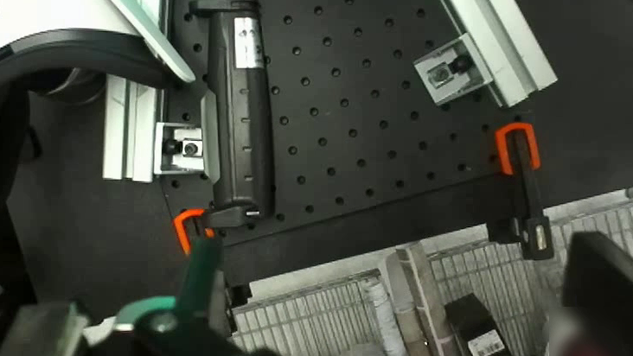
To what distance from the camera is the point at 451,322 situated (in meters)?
1.115

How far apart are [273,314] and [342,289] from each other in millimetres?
146

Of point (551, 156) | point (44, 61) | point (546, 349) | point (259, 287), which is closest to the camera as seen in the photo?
point (44, 61)

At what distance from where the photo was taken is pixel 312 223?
532 mm

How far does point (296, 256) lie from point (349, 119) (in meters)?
0.125

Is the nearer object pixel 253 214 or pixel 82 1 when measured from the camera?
pixel 82 1

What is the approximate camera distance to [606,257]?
14.6cm

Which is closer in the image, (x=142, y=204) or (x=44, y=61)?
(x=44, y=61)

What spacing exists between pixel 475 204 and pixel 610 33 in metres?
0.169

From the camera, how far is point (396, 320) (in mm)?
1173

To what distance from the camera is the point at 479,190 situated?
1.719ft

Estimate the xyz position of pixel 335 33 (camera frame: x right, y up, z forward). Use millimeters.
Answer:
(15, 115, 508)

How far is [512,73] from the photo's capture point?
0.466m

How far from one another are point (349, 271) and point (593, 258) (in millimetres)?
1163

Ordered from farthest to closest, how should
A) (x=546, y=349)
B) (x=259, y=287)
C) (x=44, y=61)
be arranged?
(x=259, y=287) > (x=546, y=349) > (x=44, y=61)

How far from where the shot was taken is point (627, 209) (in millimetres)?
1231

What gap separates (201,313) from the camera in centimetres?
12.1

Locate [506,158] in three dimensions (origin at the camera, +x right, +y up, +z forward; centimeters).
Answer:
(14.8, 1.5, 50.4)

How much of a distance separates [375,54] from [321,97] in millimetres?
55

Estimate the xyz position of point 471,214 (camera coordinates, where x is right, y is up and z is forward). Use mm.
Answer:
(127, -31, 529)

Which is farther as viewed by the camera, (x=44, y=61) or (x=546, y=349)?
(x=546, y=349)

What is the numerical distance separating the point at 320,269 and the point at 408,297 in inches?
9.02

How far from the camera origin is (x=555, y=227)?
1205 millimetres
